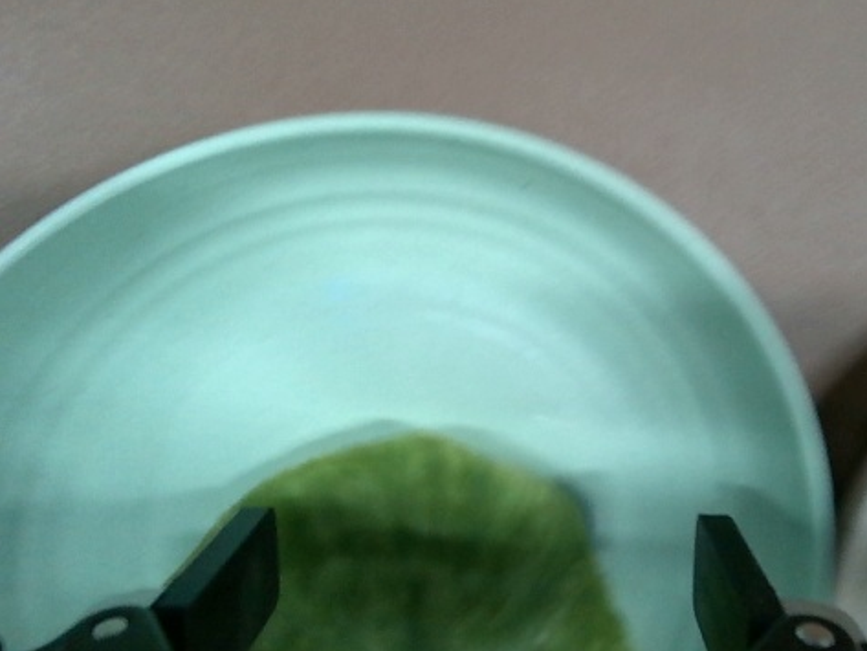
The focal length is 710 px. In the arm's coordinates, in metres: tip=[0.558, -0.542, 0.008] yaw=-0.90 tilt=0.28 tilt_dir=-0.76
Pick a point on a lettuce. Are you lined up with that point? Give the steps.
Lettuce: at (418, 573)
Spot straight below the gripper: (487, 547)
Offset right in the image ≈ -0.016 m
Offset up in the image ≈ -0.004 m
Image right, in the arm's axes = (cos(yaw), sin(yaw)) = (cos(-0.90), sin(-0.90)) = (0.622, -0.783)
Image up, in the arm's axes = (-sin(yaw), cos(yaw)) = (0.783, 0.622)
Move = offset right * image right + offset up * image up = -0.016 * (0.622, -0.783) + (-0.004) * (0.783, 0.622) = (-0.013, 0.010) m
Target = tip + move = (0.558, -0.542) + (-0.013, 0.010) = (0.545, -0.532) m
Distance to move = sqrt((-0.013)^2 + 0.010^2) = 0.016 m
Lined up (within 0.02 m)? 0.016 < 0.02, so yes
